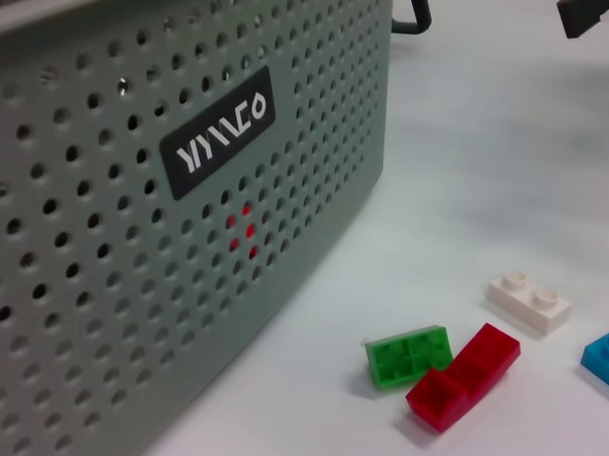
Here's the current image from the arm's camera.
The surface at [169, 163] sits 0.188 metres from the camera.
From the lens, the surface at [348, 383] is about 0.250 metres away.
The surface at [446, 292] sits 0.290 metres from the camera.
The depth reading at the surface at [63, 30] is 0.146 metres.
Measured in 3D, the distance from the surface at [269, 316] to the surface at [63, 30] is 0.155 metres.
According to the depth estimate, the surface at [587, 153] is 0.384 metres from the camera.
